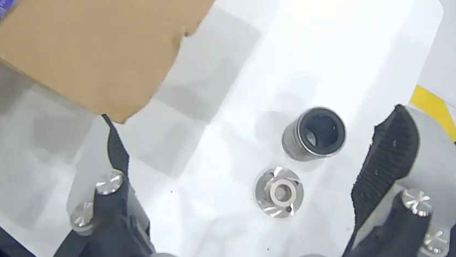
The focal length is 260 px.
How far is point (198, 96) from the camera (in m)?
0.333
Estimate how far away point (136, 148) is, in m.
0.311
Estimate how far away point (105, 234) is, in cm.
7.1
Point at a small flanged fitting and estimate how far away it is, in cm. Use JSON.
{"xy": [280, 192], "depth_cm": 30.1}
